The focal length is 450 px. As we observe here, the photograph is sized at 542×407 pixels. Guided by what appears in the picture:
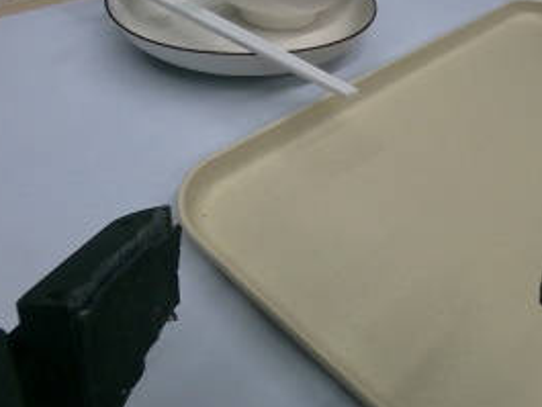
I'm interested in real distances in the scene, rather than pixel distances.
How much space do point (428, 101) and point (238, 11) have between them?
0.163 m

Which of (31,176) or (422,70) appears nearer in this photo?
(31,176)

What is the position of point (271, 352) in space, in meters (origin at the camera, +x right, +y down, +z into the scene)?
(0.000, 0.053, 0.160)

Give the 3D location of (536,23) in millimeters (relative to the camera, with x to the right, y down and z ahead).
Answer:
(231, -157, 360)

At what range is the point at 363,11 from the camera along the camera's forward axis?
317 mm

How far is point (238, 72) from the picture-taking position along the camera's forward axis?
264 mm

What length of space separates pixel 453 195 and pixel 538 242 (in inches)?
1.76

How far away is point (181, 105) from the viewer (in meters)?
0.273

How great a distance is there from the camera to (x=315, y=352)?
0.149 m

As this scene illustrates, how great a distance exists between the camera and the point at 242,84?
11.31 inches

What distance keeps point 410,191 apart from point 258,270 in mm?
88

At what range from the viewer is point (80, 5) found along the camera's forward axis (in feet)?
1.192

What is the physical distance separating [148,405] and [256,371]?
0.037 metres

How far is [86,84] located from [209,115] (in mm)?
83

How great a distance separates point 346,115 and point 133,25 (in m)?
0.160

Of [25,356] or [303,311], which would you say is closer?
[25,356]

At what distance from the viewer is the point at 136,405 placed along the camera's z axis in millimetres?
153

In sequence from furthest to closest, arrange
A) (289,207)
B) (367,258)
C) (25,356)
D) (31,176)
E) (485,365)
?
(31,176) > (289,207) > (367,258) > (485,365) > (25,356)

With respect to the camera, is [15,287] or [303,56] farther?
[303,56]

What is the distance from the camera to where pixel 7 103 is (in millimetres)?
274

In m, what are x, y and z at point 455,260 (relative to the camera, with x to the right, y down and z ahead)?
(0.080, 0.025, 0.185)

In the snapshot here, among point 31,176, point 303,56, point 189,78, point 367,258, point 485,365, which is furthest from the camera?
point 189,78

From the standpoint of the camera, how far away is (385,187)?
0.218 metres
